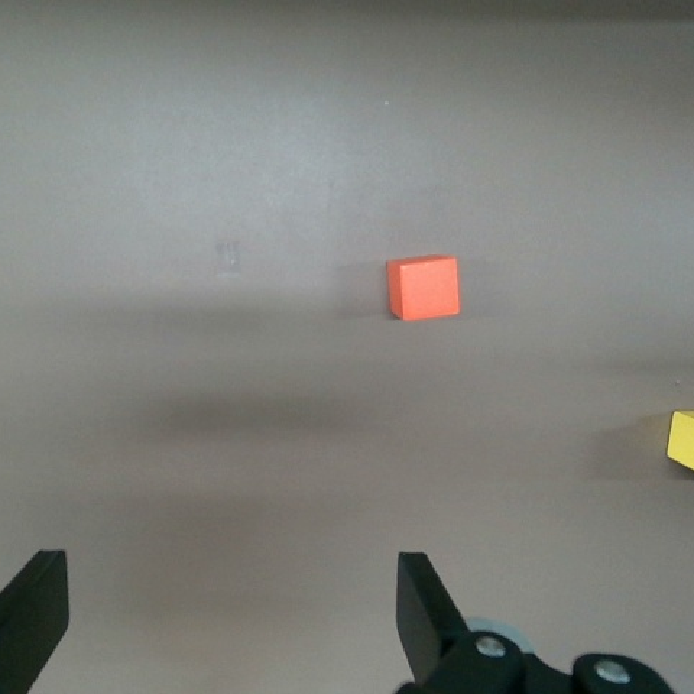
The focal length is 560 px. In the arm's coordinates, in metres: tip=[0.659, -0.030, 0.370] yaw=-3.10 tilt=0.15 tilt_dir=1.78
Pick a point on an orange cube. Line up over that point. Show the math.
Orange cube: pixel (424, 282)
Where the gripper would land: (247, 325)
Gap right in the picture: about 0.156 m
Gap up in the picture: about 0.042 m
Picture right, in the arm's axes = (cos(yaw), sin(yaw)) = (cos(-3.10), sin(-3.10)) = (-0.999, -0.042)
Picture up, in the arm's axes = (-sin(yaw), cos(yaw)) = (0.042, -0.999)
Move = gap right * picture right + gap up * picture up = 0.156 * (-0.999, -0.042) + 0.042 * (0.042, -0.999) = (-0.154, -0.049) m
Goal = tip + move = (0.659, -0.030) + (-0.154, -0.049) = (0.505, -0.079) m
Length of the move = sqrt((-0.154)^2 + (-0.049)^2) = 0.162 m
Lined up before the move (within 0.02 m)? 0.162 >= 0.02, so no
